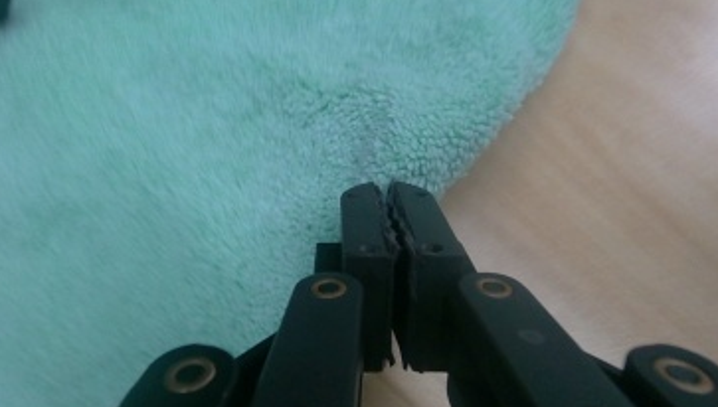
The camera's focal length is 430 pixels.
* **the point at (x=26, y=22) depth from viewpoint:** 16.8cm
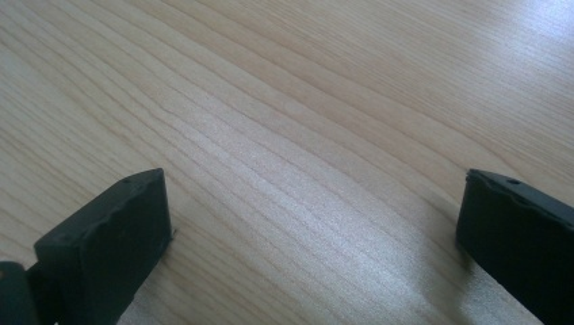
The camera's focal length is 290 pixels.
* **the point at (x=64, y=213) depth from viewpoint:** 9.9cm
